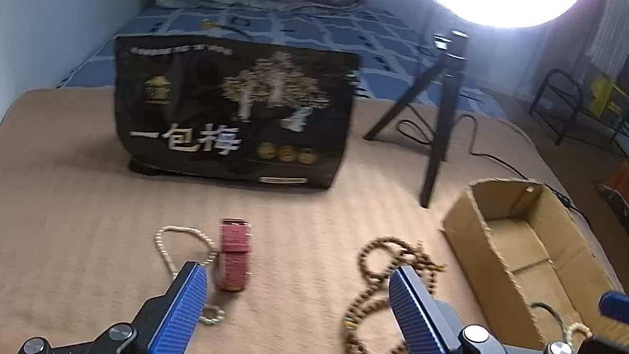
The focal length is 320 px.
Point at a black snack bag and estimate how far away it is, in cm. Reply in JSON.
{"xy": [199, 105], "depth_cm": 28.7}
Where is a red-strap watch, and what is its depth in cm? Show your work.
Pixel: (234, 248)
Edges: (231, 291), (235, 219)
Size in pixels = √((235 - 231)² + (291 - 219)²) = 72 px
Physical size ≈ 5.4 cm
Distance from the camera = focal length · physical size / size in pixels = 320 · 5.4 / 72 = 24.0 cm
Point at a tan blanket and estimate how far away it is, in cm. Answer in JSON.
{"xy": [43, 246], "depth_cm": 23.1}
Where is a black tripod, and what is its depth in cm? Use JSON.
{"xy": [450, 63], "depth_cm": 30.2}
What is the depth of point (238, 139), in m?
0.307
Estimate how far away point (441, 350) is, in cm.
6.9
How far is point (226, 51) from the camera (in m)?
0.258
